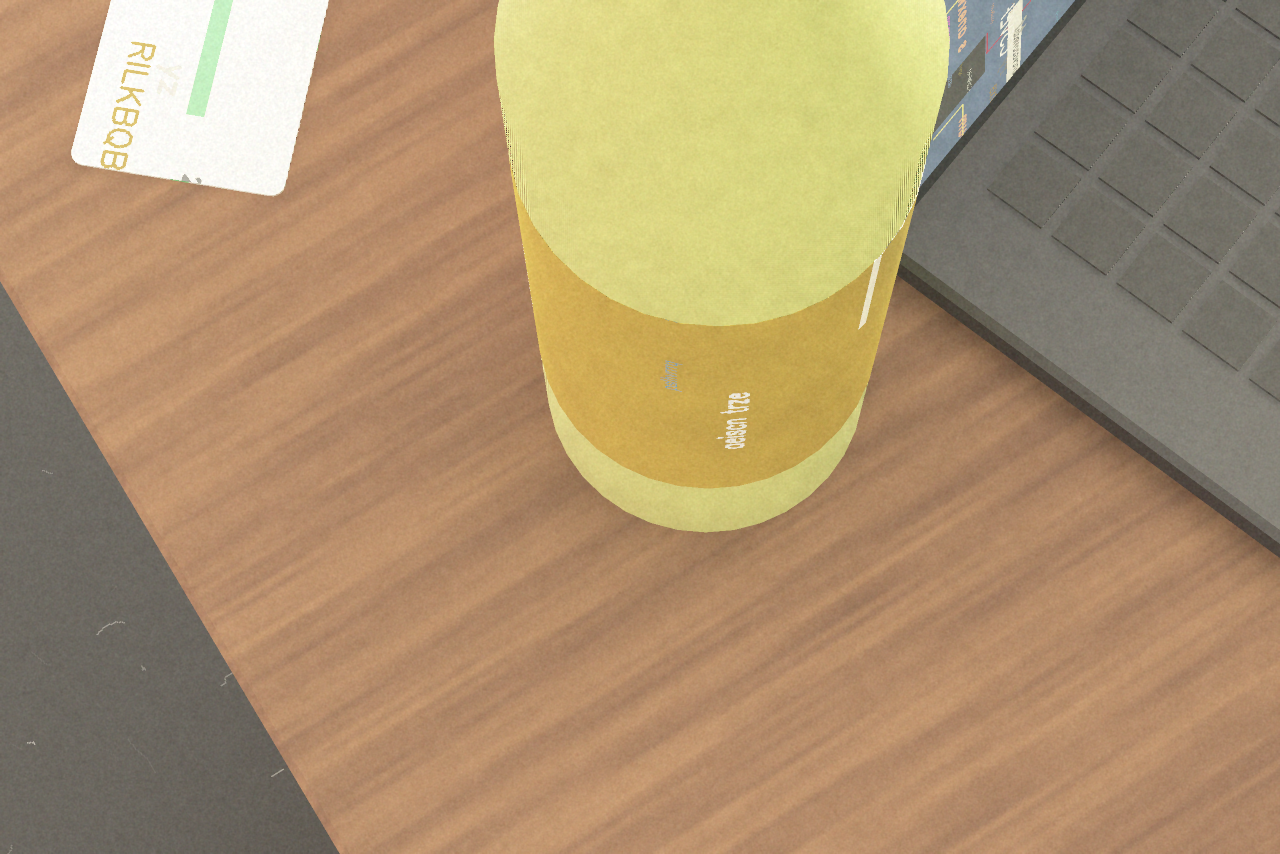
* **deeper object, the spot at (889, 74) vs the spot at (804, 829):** spot at (804, 829)
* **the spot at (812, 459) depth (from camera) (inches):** 21
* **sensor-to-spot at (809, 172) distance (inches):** 15
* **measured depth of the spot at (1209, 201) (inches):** 23
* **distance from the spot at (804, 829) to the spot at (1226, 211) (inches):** 7
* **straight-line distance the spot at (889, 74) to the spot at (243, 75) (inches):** 10
